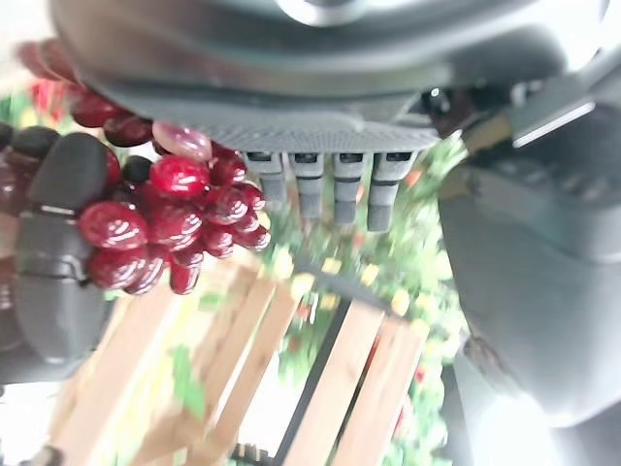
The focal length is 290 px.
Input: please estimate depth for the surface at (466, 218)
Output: 6.5 centimeters
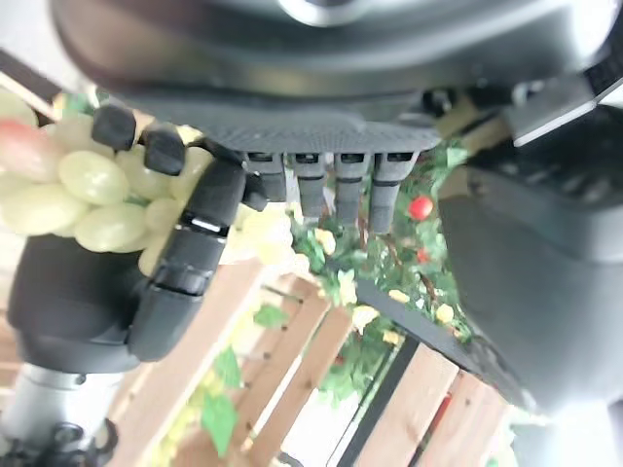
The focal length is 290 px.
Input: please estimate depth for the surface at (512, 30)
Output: 4.1 centimeters
